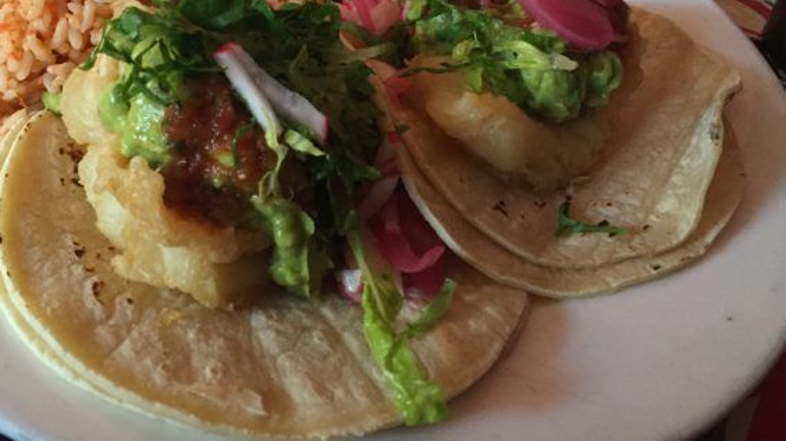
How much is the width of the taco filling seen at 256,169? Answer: Approx. 85mm.
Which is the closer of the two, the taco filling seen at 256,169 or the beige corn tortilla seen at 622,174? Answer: The taco filling.
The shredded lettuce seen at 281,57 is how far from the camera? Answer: Approx. 360mm.
